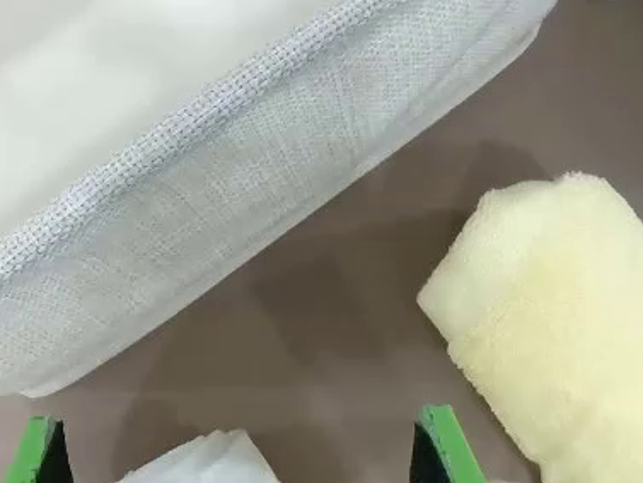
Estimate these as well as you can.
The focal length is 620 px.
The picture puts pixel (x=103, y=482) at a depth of 231 mm.
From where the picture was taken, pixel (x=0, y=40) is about 255 mm away.
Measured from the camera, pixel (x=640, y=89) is 258 mm away.
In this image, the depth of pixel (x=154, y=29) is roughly 256 mm.
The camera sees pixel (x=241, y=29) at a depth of 257 mm.
